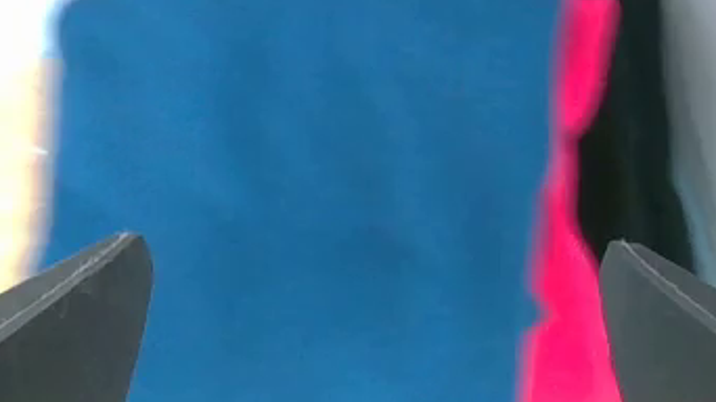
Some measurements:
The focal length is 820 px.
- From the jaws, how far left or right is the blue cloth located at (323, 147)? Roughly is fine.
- Left 1in.
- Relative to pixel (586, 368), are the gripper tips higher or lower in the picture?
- Higher.
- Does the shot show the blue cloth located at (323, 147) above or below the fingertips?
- Above.
